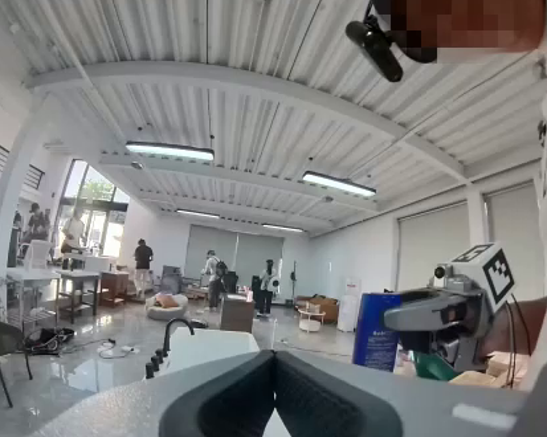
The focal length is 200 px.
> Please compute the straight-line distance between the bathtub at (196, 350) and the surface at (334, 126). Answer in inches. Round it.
About 112 in, straight-line.
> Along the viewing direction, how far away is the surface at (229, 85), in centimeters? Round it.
Depth: 162 cm.
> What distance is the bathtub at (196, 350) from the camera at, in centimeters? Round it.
Around 156 cm.
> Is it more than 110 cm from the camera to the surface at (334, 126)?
yes
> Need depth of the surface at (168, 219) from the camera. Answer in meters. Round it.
Maybe 5.70 m.
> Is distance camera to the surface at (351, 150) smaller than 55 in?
no
